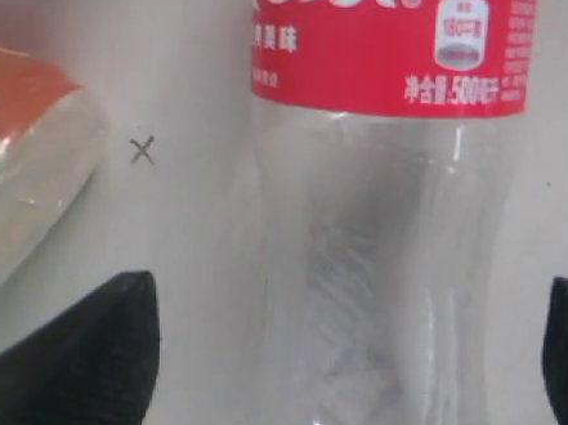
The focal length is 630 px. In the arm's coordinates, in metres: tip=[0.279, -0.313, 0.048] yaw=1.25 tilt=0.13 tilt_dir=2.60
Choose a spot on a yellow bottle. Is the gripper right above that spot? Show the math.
Yellow bottle: at (1, 188)
Spot straight below the gripper: (352, 209)
Offset right in the image ≈ -0.073 m
Offset up in the image ≈ 0.021 m
Image right, in the arm's axes = (cos(yaw), sin(yaw)) = (cos(1.25), sin(1.25)) = (0.315, 0.949)
Image up, in the arm's axes = (-sin(yaw), cos(yaw)) = (-0.949, 0.315)
Move = offset right × image right + offset up × image up = -0.073 × (0.315, 0.949) + 0.021 × (-0.949, 0.315) = (-0.043, -0.063) m
New position = tip + move = (0.279, -0.313) + (-0.043, -0.063) = (0.236, -0.376) m
Length of the move = √((-0.043)² + (-0.063)²) = 0.076 m
Lined up (within 0.02 m)? 0.076 ≥ 0.02, so no
